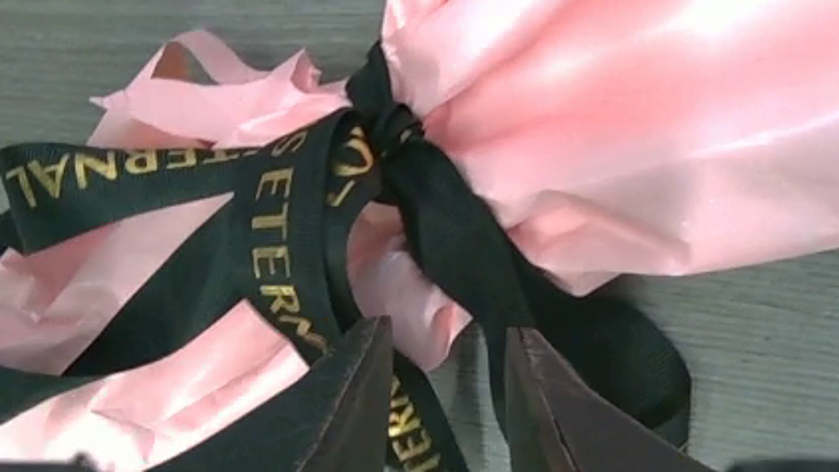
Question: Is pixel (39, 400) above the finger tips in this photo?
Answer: No.

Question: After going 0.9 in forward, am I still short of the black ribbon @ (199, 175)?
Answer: Yes.

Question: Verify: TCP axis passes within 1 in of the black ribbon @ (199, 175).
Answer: No.

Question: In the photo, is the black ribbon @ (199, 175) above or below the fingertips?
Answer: Above.

